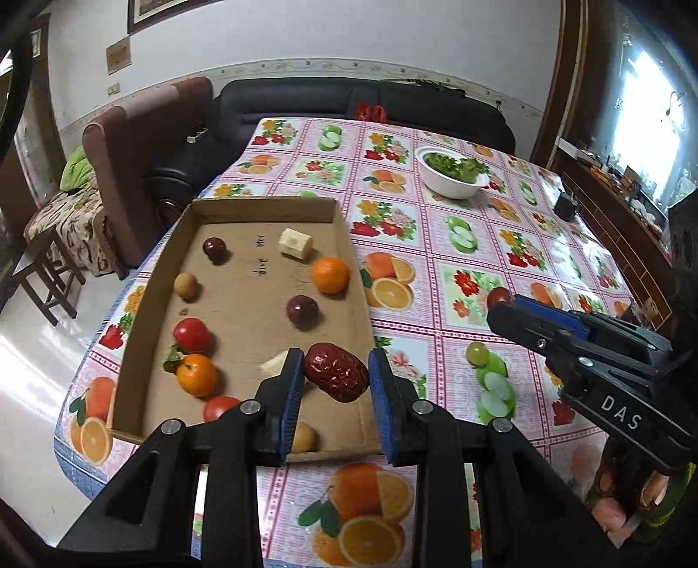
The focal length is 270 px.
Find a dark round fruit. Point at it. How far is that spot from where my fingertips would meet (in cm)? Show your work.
Where the fingertips would meet: at (335, 356), depth: about 13.1 cm
Dark round fruit: at (301, 308), depth: about 23.8 cm
Forward = object depth - fingertip depth = 23.8 - 13.1 = 10.7 cm
Right of the fingertips: about -3.0 cm
Down from the fingertips: about -1.5 cm
Distance = sqrt(forward^2 + right^2 + down^2) = sqrt(10.7^2 + (-3.0)^2 + (-1.5)^2) = 11.2 cm
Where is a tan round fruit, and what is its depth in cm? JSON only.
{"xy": [306, 436], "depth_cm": 16.7}
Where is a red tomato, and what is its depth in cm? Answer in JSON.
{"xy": [217, 405], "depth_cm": 16.6}
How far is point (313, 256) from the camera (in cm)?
31.7
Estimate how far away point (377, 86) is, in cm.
121.7
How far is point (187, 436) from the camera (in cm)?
6.7
